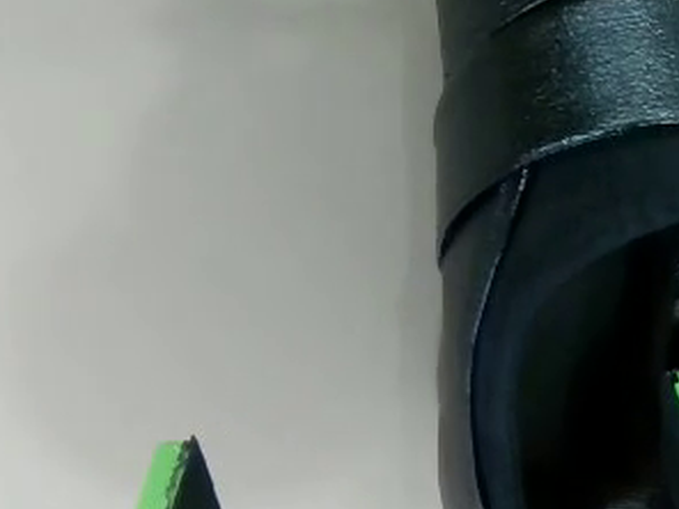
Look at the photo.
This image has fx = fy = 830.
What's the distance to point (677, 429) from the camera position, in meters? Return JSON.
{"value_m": 0.129}

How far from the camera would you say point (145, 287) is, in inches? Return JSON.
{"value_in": 8.8}

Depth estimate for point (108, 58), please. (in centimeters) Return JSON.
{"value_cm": 19.7}

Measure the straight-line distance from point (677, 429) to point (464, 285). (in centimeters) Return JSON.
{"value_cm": 4.4}

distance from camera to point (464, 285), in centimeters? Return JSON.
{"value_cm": 13.7}

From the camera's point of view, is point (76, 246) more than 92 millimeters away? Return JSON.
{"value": true}

